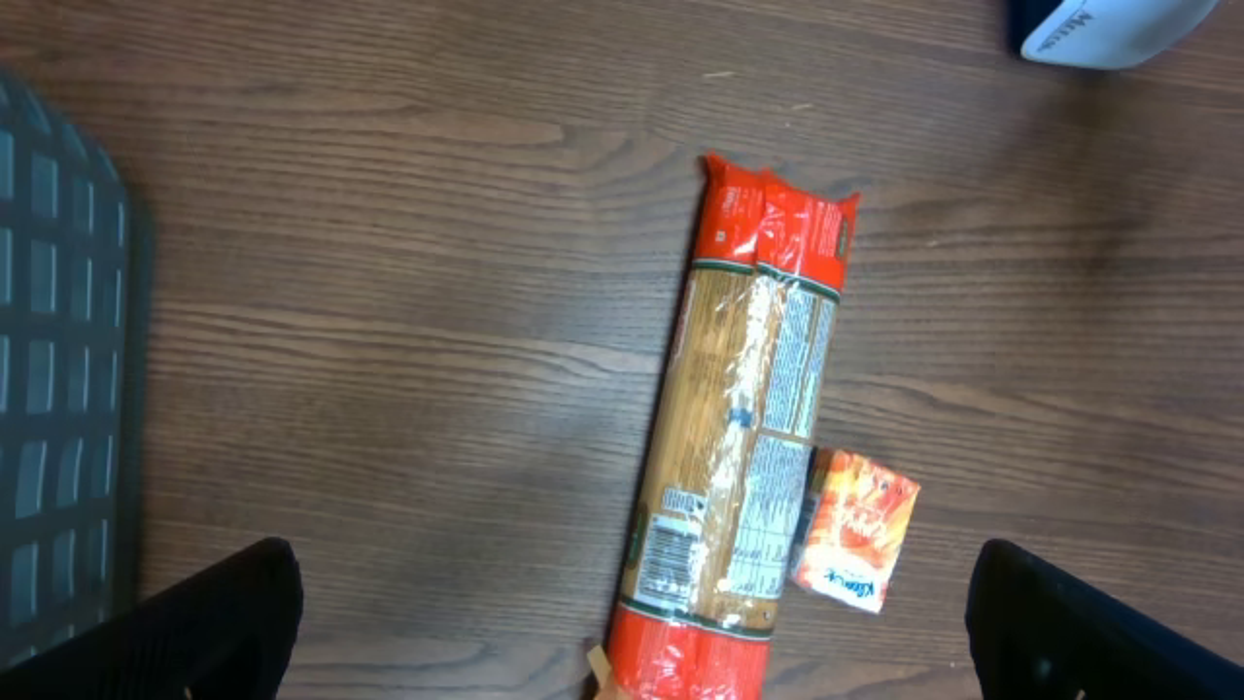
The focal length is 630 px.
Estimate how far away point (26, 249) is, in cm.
22.2
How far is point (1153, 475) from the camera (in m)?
0.386
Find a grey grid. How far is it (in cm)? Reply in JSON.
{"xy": [63, 193], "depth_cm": 24.3}
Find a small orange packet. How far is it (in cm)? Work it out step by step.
Location: (862, 498)
Opposite edges: (828, 596), (871, 459)
Size in pixels = √((871 - 828)² + (596 - 459)²) = 144 px
Real size ≈ 7.4 cm
Depth = focal length · real size / size in pixels = 630 · 7.4 / 144 = 32.4 cm
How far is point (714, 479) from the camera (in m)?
0.318
